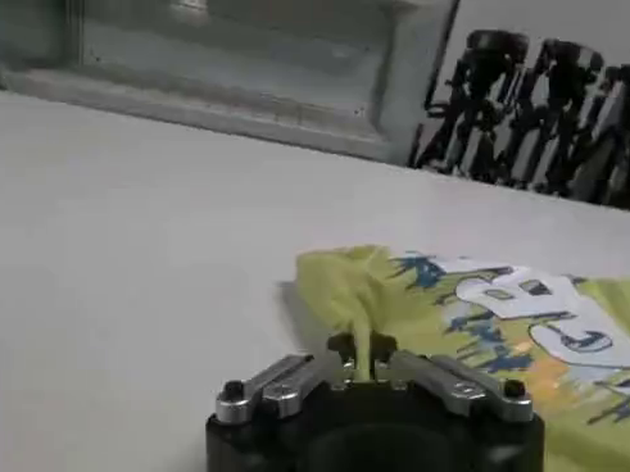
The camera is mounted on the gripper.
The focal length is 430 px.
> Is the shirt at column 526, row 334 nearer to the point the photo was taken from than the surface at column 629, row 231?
yes
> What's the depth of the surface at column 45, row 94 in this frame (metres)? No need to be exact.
Roughly 0.97 m from the viewpoint.
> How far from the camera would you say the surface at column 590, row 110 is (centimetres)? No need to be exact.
That's 144 cm.
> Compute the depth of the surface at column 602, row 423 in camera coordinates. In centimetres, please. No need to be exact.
About 19 cm from the camera.
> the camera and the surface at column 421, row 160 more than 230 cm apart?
no
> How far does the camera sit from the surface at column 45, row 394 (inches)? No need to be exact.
About 7 in from the camera.
